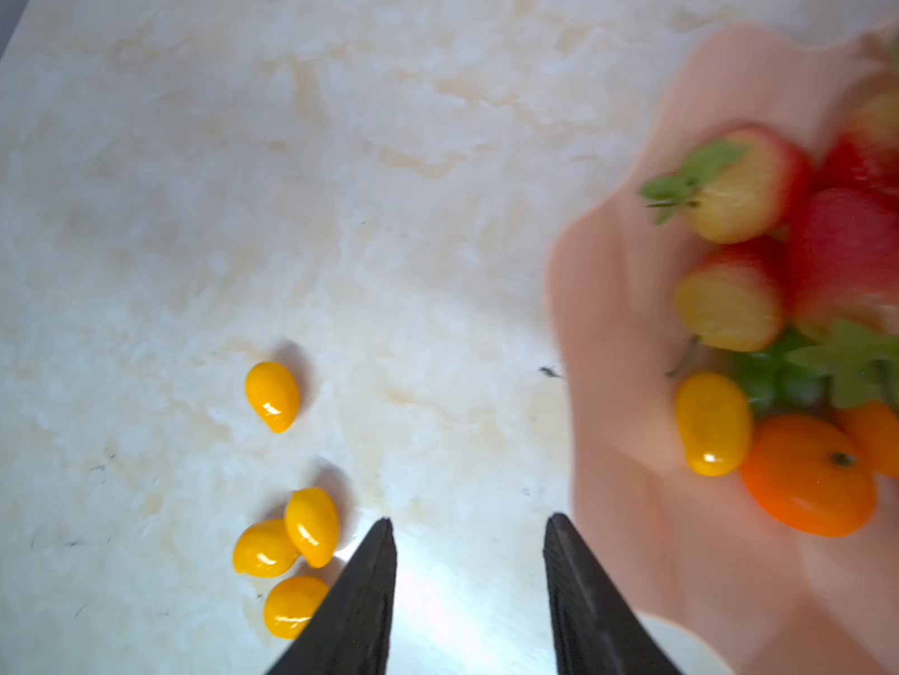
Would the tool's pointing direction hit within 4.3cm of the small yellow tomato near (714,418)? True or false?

false

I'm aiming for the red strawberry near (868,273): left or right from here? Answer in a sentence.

With respect to the fingers, the red strawberry near (868,273) is located on the right.

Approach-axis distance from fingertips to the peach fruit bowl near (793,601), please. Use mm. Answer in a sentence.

Along the tool axis, the peach fruit bowl near (793,601) sits beyond the tool tip by 24mm.

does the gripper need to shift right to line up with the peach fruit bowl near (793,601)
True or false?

true

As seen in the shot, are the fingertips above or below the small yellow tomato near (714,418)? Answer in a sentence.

The fingertips appear below the small yellow tomato near (714,418) in the shot.

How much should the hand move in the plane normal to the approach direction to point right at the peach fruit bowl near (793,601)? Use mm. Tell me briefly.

You'd move 123mm right and 65mm down.

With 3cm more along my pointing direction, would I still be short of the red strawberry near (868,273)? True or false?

true

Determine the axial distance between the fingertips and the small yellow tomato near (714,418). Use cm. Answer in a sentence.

Measured along the approach axis, the fingertips are short of the small yellow tomato near (714,418) by 6.0cm.

